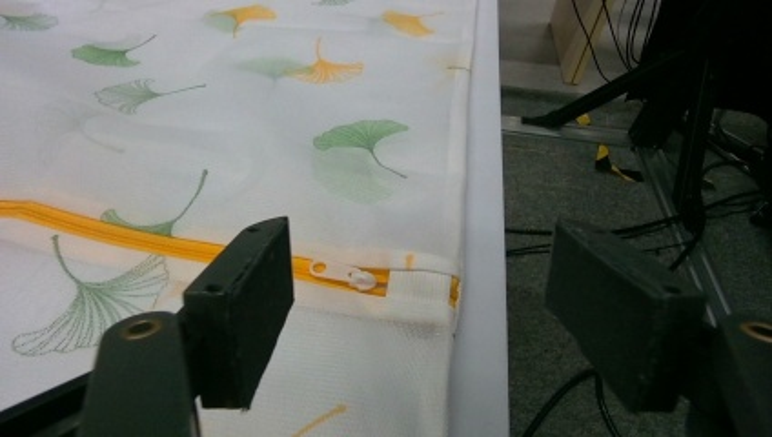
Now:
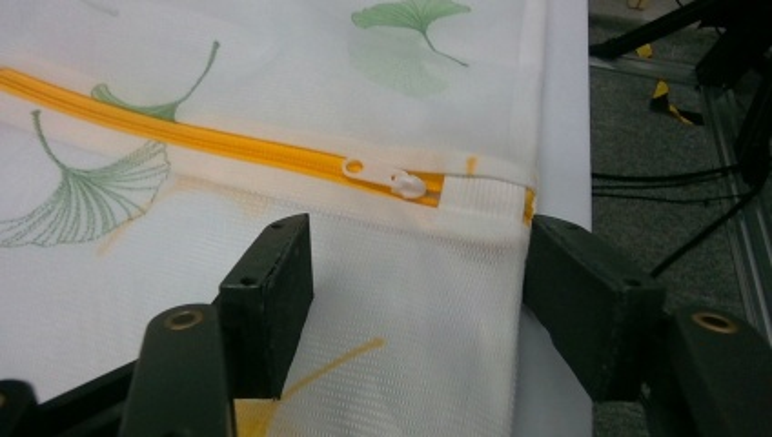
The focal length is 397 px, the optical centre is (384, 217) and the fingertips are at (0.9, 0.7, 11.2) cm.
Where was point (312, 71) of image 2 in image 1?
[282, 187]
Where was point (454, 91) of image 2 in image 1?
[396, 199]
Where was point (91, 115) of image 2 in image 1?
[102, 236]
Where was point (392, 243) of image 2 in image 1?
[351, 328]
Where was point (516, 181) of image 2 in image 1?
[443, 271]
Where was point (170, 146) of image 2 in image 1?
[168, 258]
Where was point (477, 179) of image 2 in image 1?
[414, 272]
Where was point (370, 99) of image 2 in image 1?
[330, 208]
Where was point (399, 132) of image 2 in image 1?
[354, 235]
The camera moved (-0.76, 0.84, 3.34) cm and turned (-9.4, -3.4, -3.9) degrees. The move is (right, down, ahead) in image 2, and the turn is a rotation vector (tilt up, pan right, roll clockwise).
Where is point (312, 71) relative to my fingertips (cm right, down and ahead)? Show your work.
Match in image 1: (282, 187)
Lens distortion: small
Corrected for the turn = (282, 187) rotated by (9.4, 3.4, 3.9) degrees = (309, 115)
Disparity in y = 115 - 71 = 44 px
Pixels from centre = 115 - 217 = -102 px
Depth = (focal length × move down - pixels from centre × move ahead) / disparity = (397 × 0.84 - (-102) × 3.34) / 44 = (333.48 - (-340.68)) / 44 = 674.16 / 44 = 15.3 cm
Right of the camera = (x - centre x) × depth / focal length = (312 - 384) × 15.3 / 397 = -2.8 cm
Down from the camera = (y - centre y) × depth / focal length = (71 - 217) × 15.3 / 397 = -5.6 cm
Offset = (right, down, depth) - fingertips = (-2.8, -5.6, 15.3) - (0.9, 0.7, 11.2) = (-3.7, -6.3, 4.1) cm
Between the fingers? no
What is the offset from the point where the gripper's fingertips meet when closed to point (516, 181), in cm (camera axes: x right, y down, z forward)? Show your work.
Match in image 1: (443, 271)
Lens distortion: small
Corrected for the turn = (443, 271) rotated by (9.4, 3.4, 3.9) degrees = (465, 210)
Disparity in x = 465 - 516 = -51 px
Pixels from centre = 465 - 384 = 81 px
Depth = (focal length × move right - pixels from centre × move ahead) / disparity = (397 × (-0.76) - 81 × 3.34) / (-51) = (-301.72 - 270.54) / (-51) = -572.26 / (-51) = 11.2 cm
Right of the camera = (x - centre x) × depth / focal length = (516 - 384) × 11.2 / 397 = 3.7 cm
Down from the camera = (y - centre y) × depth / focal length = (181 - 217) × 11.2 / 397 = -1.0 cm
Offset = (right, down, depth) - fingertips = (3.7, -1.0, 11.2) - (0.9, 0.7, 11.2) = (2.8, -1.7, 0.0) cm
Between the fingers? maybe
